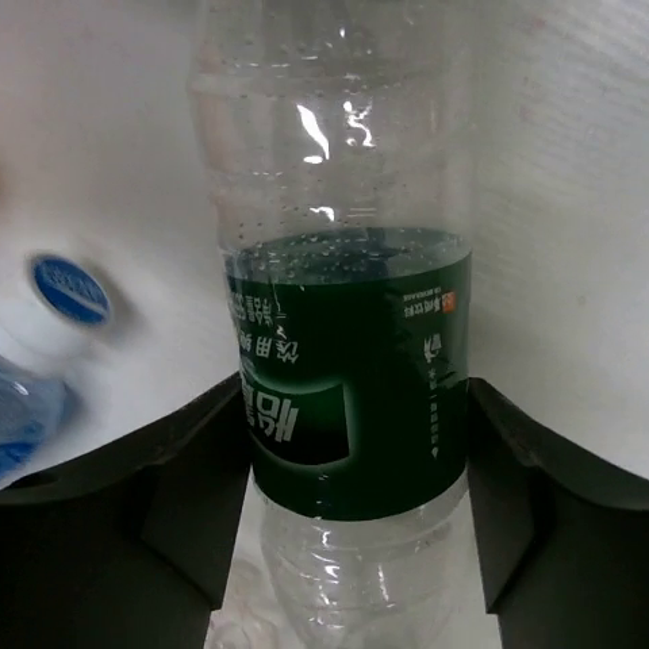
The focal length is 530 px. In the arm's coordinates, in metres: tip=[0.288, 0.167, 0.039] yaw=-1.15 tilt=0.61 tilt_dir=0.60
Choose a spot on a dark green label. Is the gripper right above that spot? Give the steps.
Dark green label: at (342, 392)
Where the gripper would land: (360, 391)
Gap right in the image ≈ 0.003 m
Gap up in the image ≈ 0.015 m
Image right, in the arm's axes = (cos(yaw), sin(yaw)) = (cos(-1.15), sin(-1.15)) = (0.408, -0.913)
Image up, in the arm's axes = (-sin(yaw), cos(yaw)) = (0.913, 0.408)
Move = gap right × image right + gap up × image up = 0.003 × (0.408, -0.913) + 0.015 × (0.913, 0.408) = (0.015, 0.003) m
Target = tip + move = (0.288, 0.167) + (0.015, 0.003) = (0.303, 0.170) m
Length of the move = √(0.015² + 0.003²) = 0.015 m
Lined up (within 0.02 m)? 0.015 < 0.02, so yes
